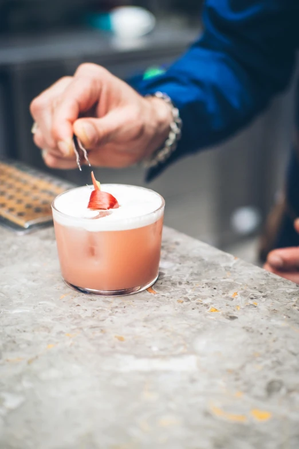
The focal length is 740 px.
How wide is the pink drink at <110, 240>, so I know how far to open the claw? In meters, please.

0.075 m

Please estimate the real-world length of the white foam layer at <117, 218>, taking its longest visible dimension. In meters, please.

0.076 m

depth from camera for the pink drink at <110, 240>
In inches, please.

19.4 in

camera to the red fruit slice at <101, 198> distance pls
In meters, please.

0.502 m

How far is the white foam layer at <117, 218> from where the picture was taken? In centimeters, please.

49.0 cm

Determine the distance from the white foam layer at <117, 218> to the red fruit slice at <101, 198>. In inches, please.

0.9 in

